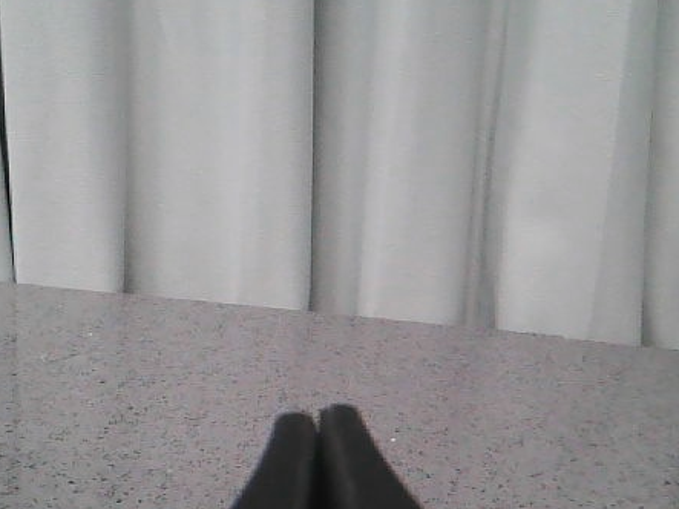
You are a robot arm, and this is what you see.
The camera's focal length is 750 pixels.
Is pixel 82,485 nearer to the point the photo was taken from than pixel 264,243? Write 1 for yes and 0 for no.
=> 1
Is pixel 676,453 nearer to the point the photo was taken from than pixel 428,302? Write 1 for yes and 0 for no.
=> 1
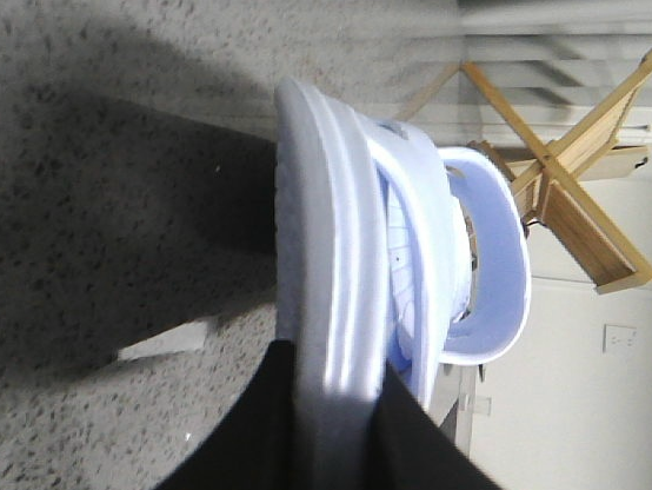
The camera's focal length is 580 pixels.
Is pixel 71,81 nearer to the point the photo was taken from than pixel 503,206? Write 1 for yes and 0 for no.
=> 1
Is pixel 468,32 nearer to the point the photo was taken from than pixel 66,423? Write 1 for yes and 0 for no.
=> 0
